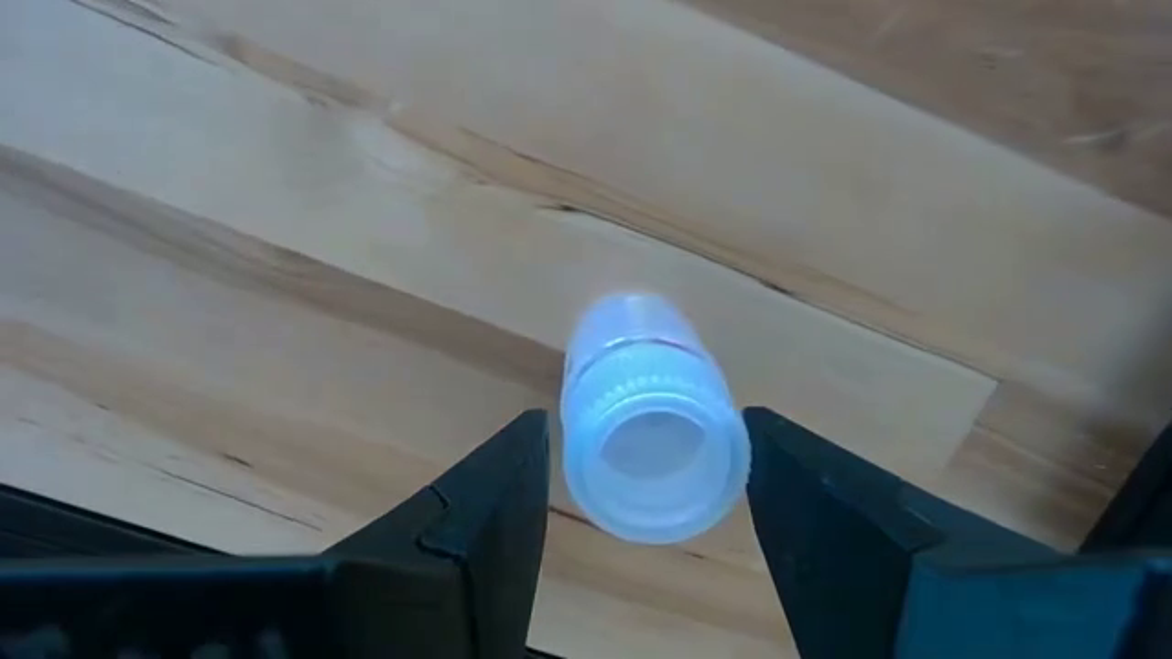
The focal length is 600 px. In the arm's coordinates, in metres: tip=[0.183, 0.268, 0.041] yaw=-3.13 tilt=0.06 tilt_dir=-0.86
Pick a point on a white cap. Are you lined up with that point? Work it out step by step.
White cap: at (656, 438)
Where the gripper would land: (654, 429)
Gap right in the image ≈ 0.000 m
Gap up in the image ≈ 0.005 m
Image right, in the arm's axes = (cos(yaw), sin(yaw)) = (cos(-3.13), sin(-3.13)) = (-1.000, -0.012)
Image up, in the arm's axes = (-sin(yaw), cos(yaw)) = (0.012, -1.000)
Move = gap right × image right + gap up × image up = 0.000 × (-1.000, -0.012) + 0.005 × (0.012, -1.000) = (0.000, -0.005) m
Goal = tip + move = (0.183, 0.268) + (0.000, -0.005) = (0.183, 0.263) m
Length of the move = √(0.000² + (-0.005)²) = 0.005 m
Lined up (within 0.02 m)? 0.005 < 0.02, so yes
